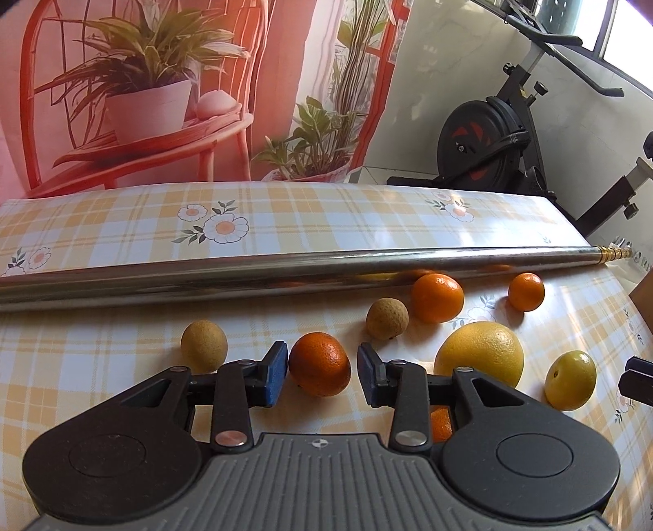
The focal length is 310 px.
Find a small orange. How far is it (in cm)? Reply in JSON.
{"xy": [319, 364], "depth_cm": 14.6}
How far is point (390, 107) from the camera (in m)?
1.18
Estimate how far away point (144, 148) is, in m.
0.39
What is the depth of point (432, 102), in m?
1.20
